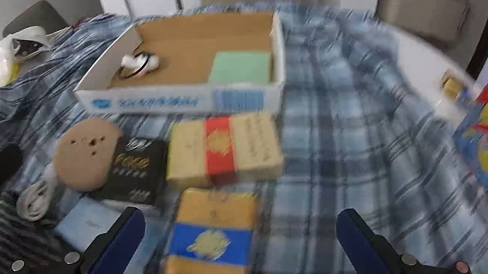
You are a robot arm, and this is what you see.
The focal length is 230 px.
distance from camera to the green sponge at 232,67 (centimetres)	26
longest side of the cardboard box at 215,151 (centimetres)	9
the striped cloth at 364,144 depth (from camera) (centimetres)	19
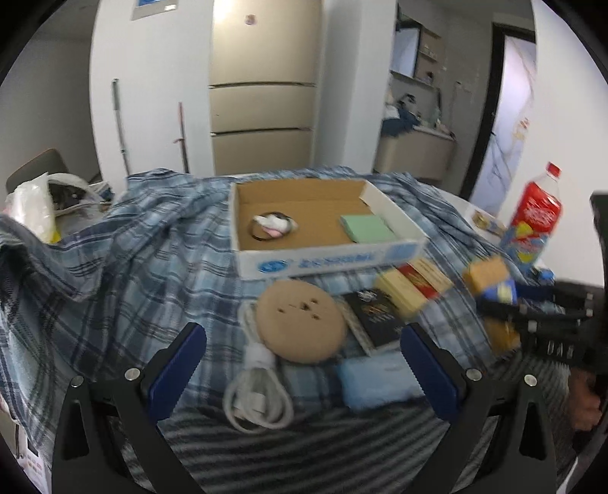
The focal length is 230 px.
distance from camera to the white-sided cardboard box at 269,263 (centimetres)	23
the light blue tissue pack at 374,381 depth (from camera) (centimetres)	14
